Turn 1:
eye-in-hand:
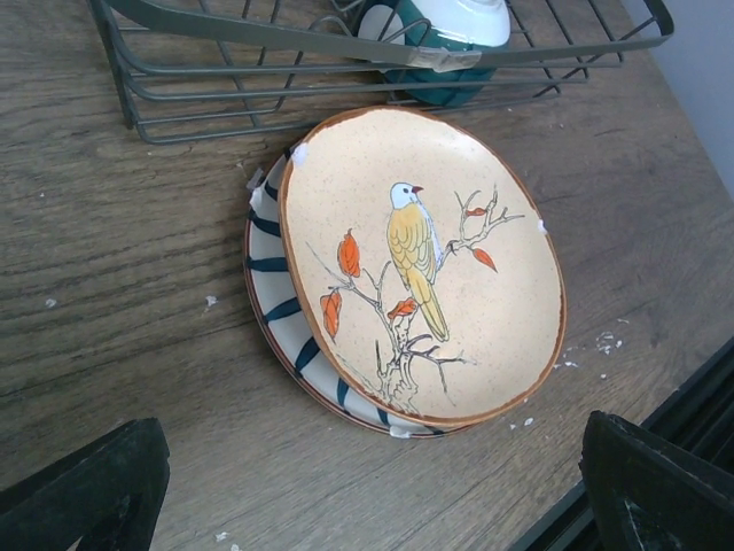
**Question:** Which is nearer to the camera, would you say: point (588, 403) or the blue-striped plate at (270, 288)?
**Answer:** the blue-striped plate at (270, 288)

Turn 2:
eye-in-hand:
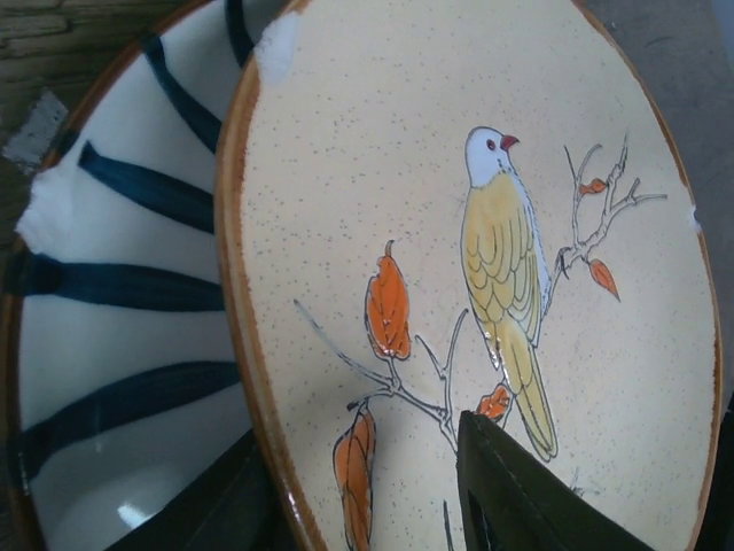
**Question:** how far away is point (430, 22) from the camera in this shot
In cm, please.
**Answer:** roughly 11 cm

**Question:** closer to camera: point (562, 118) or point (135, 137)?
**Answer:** point (135, 137)

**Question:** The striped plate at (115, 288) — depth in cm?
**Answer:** roughly 8 cm

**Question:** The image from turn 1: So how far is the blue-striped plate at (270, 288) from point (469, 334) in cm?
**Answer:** roughly 13 cm

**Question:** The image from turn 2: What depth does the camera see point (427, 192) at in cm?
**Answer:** roughly 12 cm

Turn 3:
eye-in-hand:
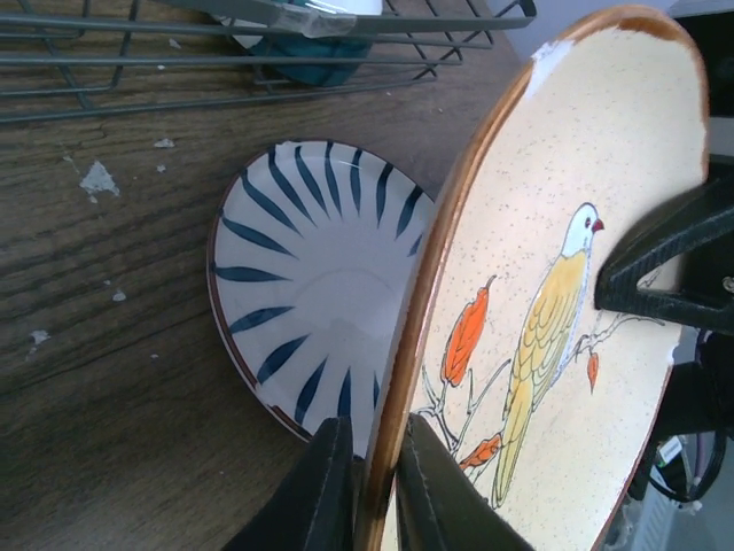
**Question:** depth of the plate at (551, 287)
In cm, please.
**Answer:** roughly 14 cm

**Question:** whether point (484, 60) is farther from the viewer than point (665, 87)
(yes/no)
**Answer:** yes

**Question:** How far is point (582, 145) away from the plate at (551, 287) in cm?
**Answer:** roughly 4 cm

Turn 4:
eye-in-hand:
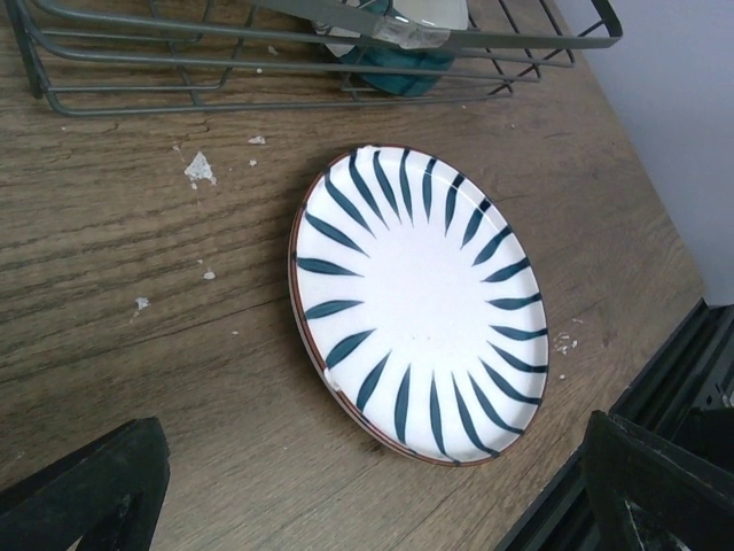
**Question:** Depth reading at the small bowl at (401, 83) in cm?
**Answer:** roughly 31 cm

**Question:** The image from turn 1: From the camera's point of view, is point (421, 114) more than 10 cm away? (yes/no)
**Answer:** yes

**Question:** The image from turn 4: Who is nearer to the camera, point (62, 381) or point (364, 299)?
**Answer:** point (62, 381)

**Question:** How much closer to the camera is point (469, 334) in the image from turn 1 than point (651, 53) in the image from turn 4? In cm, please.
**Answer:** 34 cm

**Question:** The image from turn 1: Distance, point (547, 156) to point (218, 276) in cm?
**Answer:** roughly 32 cm

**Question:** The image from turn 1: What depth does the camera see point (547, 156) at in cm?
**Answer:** roughly 41 cm

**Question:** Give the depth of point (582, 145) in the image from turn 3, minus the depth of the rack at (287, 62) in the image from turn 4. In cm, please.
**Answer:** -17 cm

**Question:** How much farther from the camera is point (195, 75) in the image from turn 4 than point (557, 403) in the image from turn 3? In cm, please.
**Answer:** 9 cm

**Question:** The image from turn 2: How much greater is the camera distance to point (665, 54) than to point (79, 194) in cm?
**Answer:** roughly 26 cm

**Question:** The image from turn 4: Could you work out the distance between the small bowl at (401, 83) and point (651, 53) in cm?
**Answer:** roughly 51 cm

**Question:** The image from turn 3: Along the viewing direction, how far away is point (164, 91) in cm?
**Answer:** roughly 25 cm

